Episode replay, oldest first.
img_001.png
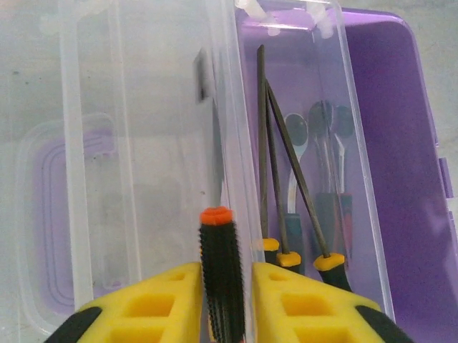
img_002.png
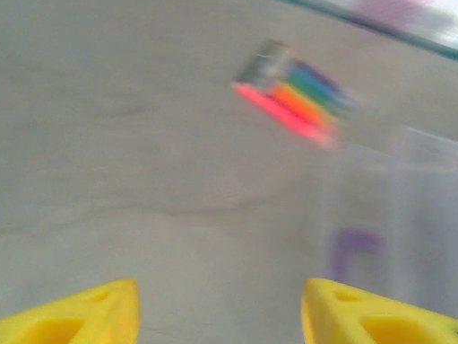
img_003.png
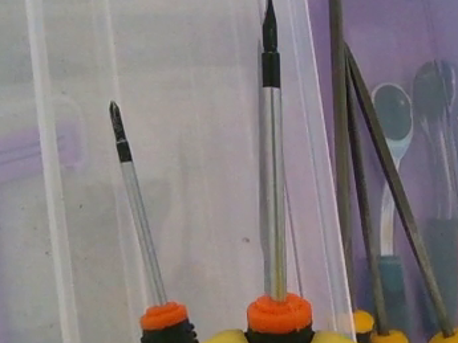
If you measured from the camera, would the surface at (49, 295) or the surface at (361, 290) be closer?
the surface at (361, 290)
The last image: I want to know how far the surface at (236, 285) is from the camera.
24.3cm
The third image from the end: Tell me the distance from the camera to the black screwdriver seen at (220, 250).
9.0cm
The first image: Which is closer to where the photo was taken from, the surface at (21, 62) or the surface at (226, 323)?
the surface at (226, 323)
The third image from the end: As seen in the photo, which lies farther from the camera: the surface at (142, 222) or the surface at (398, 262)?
the surface at (398, 262)
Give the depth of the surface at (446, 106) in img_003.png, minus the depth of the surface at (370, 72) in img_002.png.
-23.4cm
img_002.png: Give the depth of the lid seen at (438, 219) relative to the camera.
42.4cm
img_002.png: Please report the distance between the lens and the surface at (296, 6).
51.5cm
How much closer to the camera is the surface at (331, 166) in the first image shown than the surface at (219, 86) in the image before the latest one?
16.8cm
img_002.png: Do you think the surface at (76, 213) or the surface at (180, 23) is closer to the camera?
the surface at (76, 213)
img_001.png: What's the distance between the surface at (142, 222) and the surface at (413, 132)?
22.7cm
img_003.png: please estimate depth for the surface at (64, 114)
23.5cm
